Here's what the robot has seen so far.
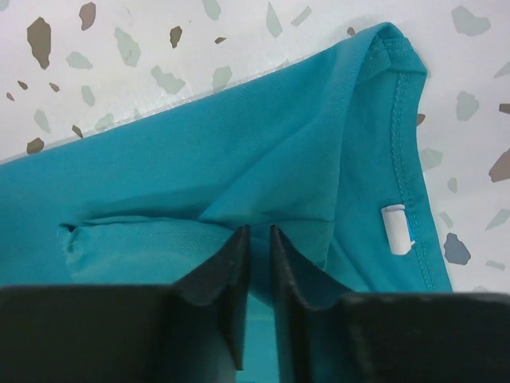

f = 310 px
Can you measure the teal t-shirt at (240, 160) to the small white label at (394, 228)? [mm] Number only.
90

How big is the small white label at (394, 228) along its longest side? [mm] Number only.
27

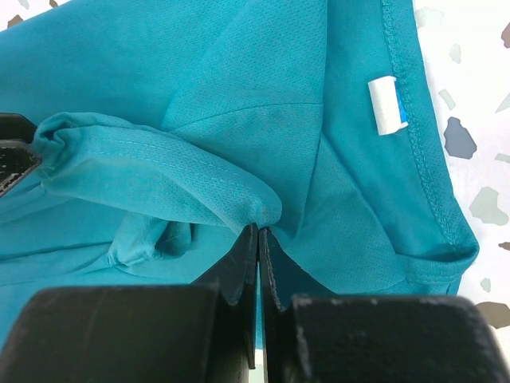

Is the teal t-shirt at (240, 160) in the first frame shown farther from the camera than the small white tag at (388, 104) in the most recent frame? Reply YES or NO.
YES

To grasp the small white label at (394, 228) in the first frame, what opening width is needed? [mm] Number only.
12

